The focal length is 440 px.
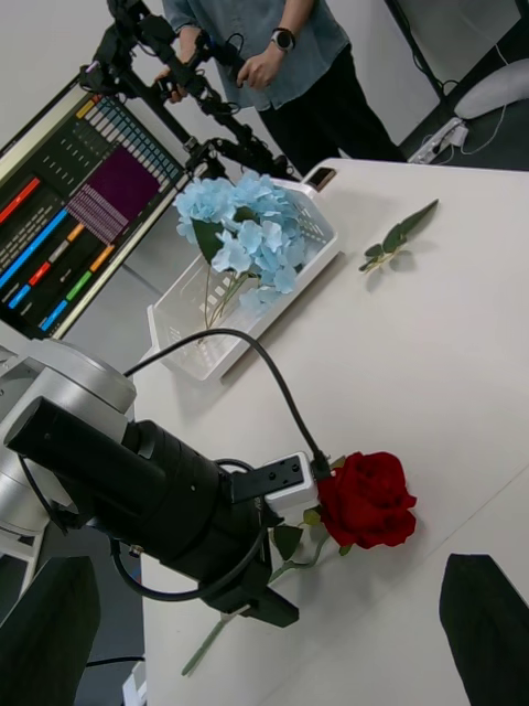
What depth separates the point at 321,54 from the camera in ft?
4.105

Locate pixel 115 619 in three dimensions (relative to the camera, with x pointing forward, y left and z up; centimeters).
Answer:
(183.8, 61.6, -113.6)

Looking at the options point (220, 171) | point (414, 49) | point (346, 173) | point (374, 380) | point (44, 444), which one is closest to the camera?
point (44, 444)

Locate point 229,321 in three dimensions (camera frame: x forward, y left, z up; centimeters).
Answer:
(85.3, 5.7, 6.5)

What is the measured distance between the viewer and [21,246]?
5.829 ft

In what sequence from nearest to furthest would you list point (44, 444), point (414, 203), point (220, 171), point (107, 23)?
point (44, 444) < point (414, 203) < point (220, 171) < point (107, 23)

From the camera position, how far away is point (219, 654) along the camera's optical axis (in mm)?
427

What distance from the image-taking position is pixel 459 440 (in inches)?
14.95

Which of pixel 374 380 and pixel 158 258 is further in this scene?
pixel 158 258

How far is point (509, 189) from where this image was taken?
0.520 metres

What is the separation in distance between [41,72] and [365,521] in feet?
7.064

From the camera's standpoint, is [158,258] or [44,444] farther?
[158,258]

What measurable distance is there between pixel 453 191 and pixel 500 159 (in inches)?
58.67

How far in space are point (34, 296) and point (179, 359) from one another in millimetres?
1407

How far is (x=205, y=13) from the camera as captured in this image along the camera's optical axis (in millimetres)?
1214

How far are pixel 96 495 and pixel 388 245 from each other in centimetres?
51.5

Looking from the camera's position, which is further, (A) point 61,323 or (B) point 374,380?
(A) point 61,323

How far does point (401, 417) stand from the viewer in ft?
1.439

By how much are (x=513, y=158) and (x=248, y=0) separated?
1.198 metres

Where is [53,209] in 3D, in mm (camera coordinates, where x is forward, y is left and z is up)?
(1818, 868, 615)

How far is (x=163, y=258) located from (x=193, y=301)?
5.163ft

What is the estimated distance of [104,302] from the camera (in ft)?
7.922

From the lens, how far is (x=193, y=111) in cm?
208.4
